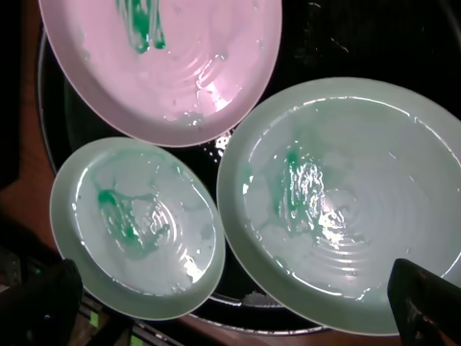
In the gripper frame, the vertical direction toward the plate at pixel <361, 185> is down.
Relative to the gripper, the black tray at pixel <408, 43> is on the right.
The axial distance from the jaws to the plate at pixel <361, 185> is 124 mm.
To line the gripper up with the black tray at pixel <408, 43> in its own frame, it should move 109 mm right and 64 mm up.
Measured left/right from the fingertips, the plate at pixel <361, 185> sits 92 mm right.
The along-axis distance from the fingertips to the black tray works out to 134 mm.
